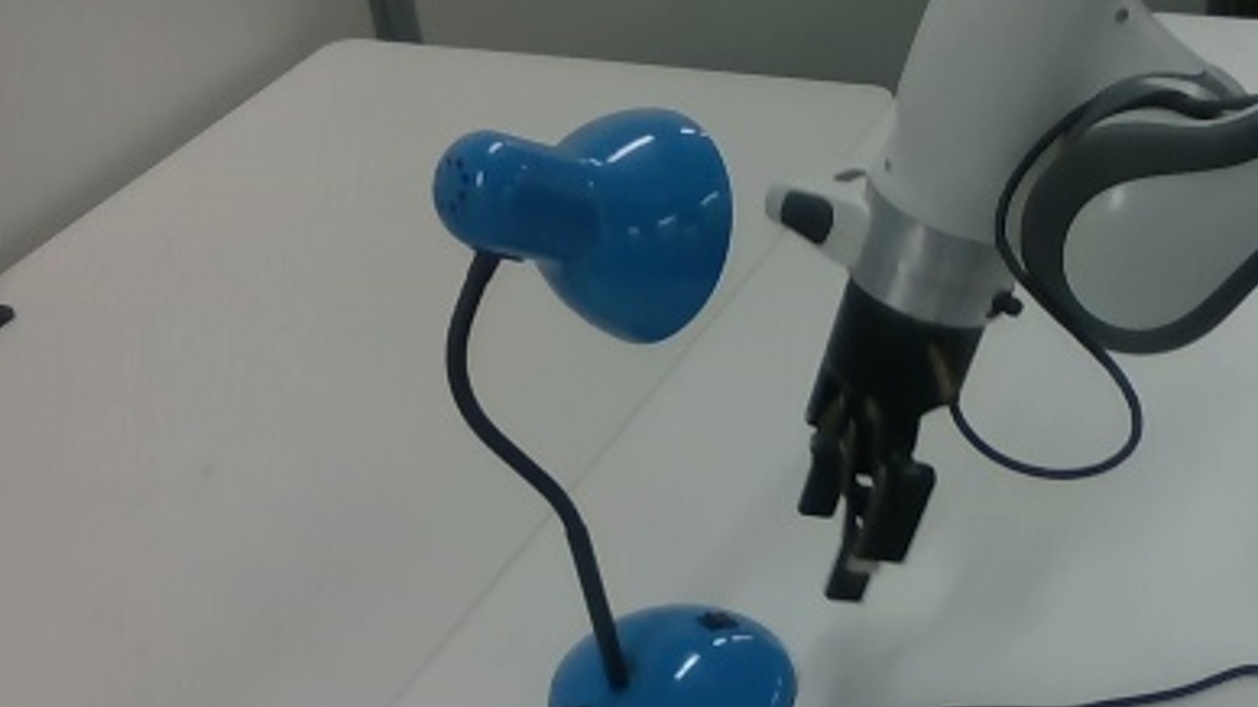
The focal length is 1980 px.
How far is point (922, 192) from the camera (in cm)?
93.0
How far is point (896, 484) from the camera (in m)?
0.984
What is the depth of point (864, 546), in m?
1.006
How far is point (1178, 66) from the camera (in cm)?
90.2
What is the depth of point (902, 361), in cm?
97.9
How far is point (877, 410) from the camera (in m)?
1.008
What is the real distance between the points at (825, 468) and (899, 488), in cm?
12.1
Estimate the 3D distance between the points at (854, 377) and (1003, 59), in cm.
18.4
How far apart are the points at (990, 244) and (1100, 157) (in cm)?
11.8
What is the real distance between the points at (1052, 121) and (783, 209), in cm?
15.2
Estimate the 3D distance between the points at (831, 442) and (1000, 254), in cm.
19.0
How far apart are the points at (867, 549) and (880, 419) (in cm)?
6.6
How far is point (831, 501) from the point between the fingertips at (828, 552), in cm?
3.8
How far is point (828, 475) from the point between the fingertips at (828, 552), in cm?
4.5
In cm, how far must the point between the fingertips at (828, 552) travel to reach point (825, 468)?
4.8
